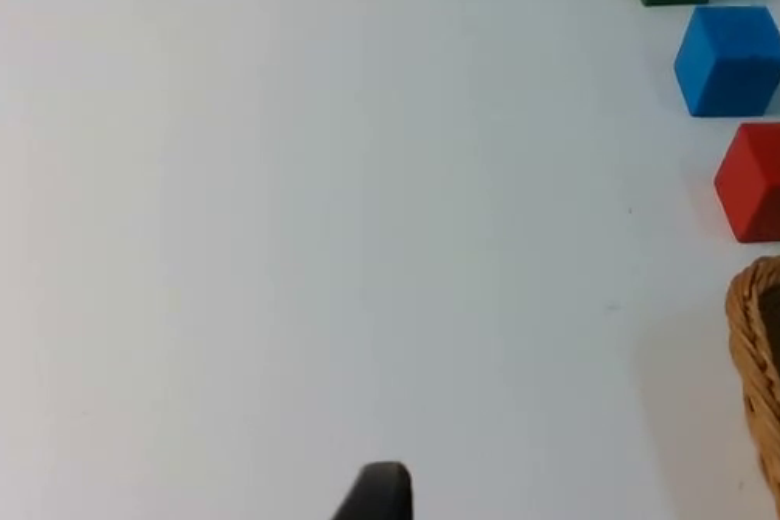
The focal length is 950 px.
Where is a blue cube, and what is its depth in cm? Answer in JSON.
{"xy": [731, 58], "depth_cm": 58.7}
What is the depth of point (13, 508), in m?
0.426
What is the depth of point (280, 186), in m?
0.554
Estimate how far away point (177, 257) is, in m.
0.515
